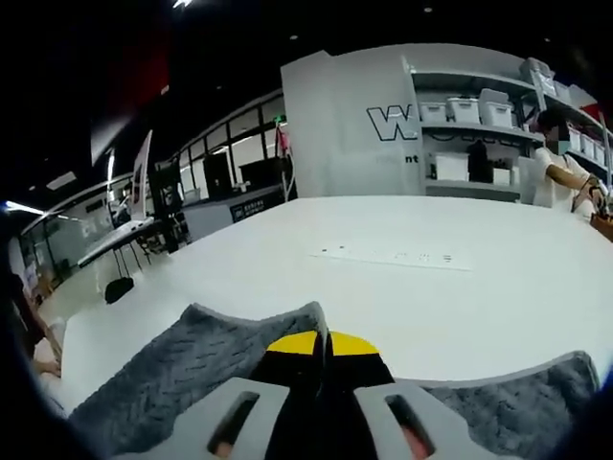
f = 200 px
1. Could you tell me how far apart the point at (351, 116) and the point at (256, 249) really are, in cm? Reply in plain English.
Estimated: 248.8 centimeters.
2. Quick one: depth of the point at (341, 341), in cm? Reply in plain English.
Maybe 9.4 centimeters.
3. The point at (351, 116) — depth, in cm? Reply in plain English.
Looks like 224.7 centimeters.
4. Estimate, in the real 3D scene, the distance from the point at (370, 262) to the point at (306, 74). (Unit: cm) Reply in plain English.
Estimated: 294.7 centimeters.
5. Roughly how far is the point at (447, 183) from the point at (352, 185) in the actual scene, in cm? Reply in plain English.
It's about 126.9 centimeters.
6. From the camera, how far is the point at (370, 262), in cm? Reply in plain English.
The camera is 31.9 centimeters from the point at (370, 262).
